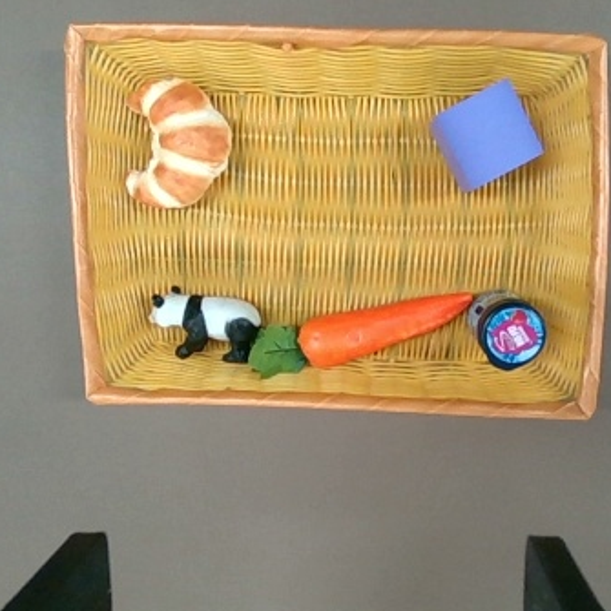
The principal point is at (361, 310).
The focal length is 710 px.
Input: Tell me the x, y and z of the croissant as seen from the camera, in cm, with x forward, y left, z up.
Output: (52.8, 13.1, 13.6)
